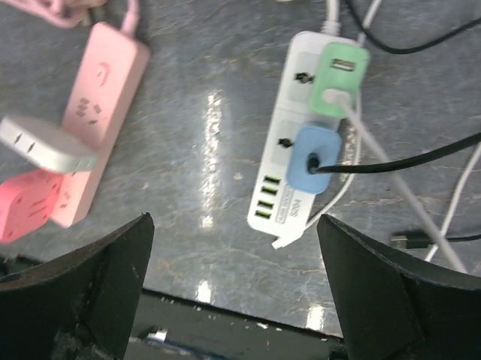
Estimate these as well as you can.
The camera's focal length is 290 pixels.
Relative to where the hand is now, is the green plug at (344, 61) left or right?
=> Right
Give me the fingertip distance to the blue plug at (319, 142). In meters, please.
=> Around 0.074m
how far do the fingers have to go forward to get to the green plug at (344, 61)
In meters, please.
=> Around 0.074m
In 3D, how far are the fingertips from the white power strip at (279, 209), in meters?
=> Around 0.099m
